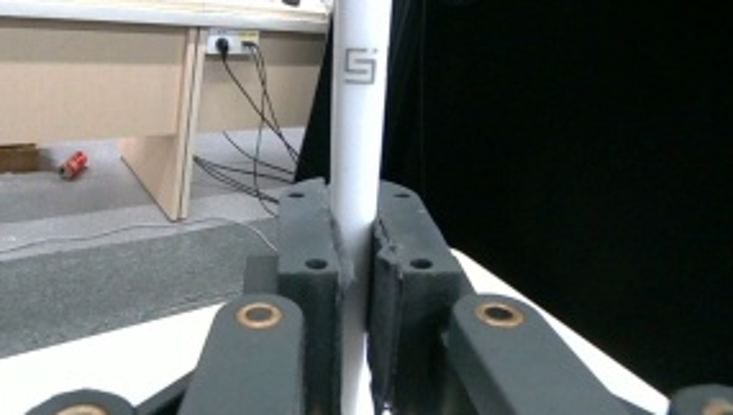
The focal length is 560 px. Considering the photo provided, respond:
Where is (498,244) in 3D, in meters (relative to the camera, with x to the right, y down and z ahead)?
(0.344, 0.097, 1.538)

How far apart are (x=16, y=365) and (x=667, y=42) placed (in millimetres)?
1252

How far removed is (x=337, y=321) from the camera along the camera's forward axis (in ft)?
0.271

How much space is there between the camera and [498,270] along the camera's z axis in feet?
5.090

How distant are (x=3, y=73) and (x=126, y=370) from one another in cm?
121.7

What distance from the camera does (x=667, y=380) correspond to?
1.276m

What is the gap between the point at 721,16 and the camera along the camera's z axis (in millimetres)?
1117

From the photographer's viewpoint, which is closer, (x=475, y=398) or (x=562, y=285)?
(x=475, y=398)

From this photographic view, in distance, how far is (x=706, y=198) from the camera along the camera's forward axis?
1.173 meters

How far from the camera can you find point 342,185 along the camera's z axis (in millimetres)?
94

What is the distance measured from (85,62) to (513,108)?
45.00 inches

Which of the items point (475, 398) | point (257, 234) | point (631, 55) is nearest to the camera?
point (475, 398)

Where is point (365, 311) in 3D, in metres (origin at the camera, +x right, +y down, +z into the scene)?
(-0.001, 0.018, 0.097)

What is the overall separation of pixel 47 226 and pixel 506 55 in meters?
1.471

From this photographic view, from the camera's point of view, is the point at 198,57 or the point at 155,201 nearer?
the point at 198,57

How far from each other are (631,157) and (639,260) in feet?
0.729

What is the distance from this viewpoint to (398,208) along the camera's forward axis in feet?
0.333

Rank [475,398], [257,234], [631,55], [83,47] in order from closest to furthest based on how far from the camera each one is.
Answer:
[475,398]
[631,55]
[83,47]
[257,234]

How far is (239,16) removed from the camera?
5.321 ft

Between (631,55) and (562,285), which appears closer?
(631,55)

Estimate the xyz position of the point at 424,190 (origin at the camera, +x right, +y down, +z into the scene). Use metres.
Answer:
(0.166, -0.051, 1.696)

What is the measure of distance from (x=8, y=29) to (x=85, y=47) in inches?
7.61

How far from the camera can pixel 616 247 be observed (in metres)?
1.309
